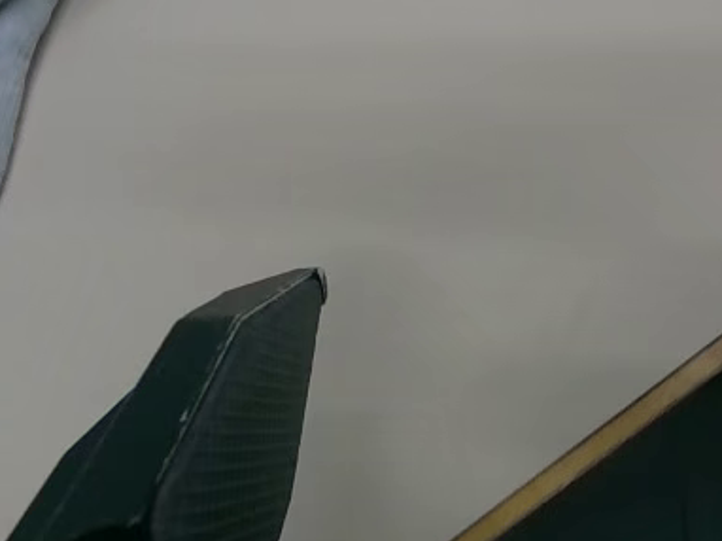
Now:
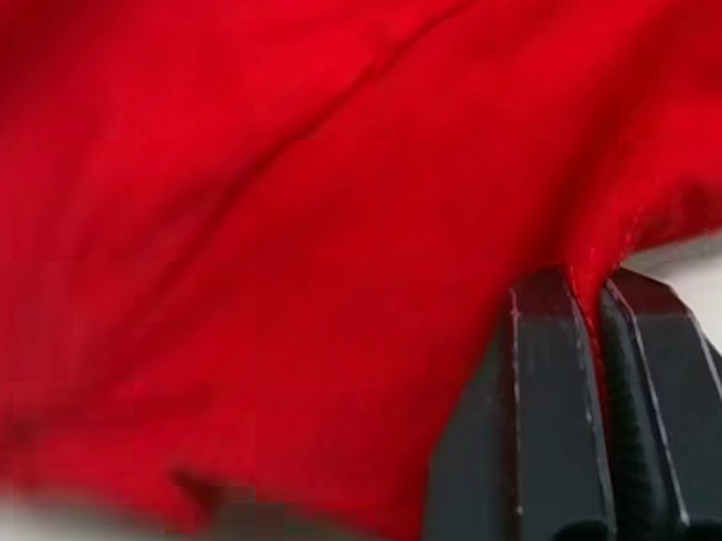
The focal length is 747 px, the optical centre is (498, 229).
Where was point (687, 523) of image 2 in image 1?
on the gripper
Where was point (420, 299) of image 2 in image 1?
out of view
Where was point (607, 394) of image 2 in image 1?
on the gripper
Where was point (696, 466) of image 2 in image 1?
on the gripper
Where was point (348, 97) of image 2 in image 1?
out of view
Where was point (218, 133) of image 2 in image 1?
out of view
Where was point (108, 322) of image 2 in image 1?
out of view
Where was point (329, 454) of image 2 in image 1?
out of view
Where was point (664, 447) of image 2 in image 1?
on the gripper
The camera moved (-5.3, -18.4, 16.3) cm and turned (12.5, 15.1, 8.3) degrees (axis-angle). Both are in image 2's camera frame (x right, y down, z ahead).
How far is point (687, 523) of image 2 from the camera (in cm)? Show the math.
In image 1: it moves with the camera, so can't triangulate
Estimated depth ~ 5.8 cm
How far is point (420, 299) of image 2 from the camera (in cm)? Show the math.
In image 1: out of view, so can't triangulate
Estimated depth ~ 9.9 cm
